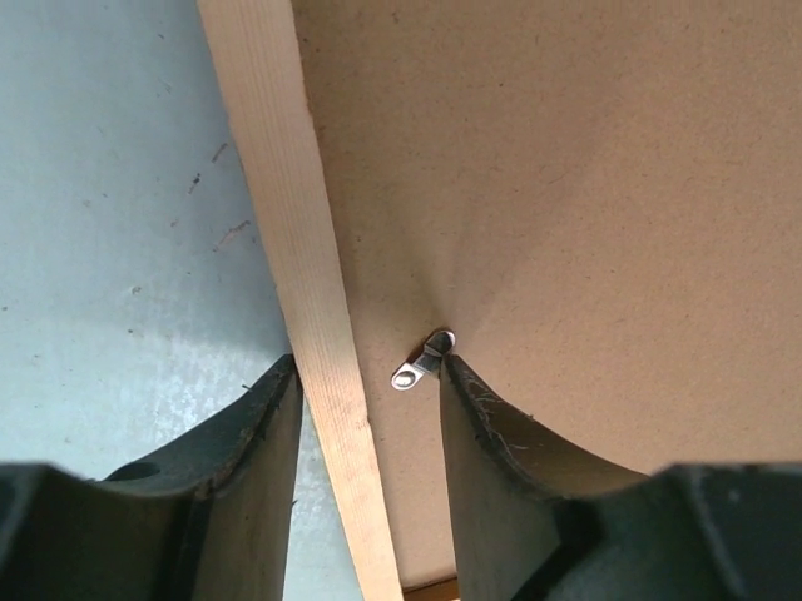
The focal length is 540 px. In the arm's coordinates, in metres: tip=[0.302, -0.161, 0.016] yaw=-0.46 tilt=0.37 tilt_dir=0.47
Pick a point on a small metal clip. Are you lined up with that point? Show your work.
Small metal clip: pixel (405, 382)
Spot straight below the gripper: (376, 361)
Offset right in the image ≈ 0.008 m
Offset up in the image ≈ -0.009 m
Image right, in the arm's axes = (cos(yaw), sin(yaw)) = (cos(-0.46), sin(-0.46)) = (0.896, -0.444)
Image up, in the arm's axes = (-sin(yaw), cos(yaw)) = (0.444, 0.896)
Move = offset right · image right + offset up · image up = 0.008 · (0.896, -0.444) + (-0.009) · (0.444, 0.896) = (0.003, -0.012) m
Target = tip + move = (0.302, -0.161) + (0.003, -0.012) = (0.305, -0.173) m
Length of the move = √(0.003² + (-0.012)²) = 0.012 m
Lined up (within 0.02 m)? 0.012 < 0.02, so yes
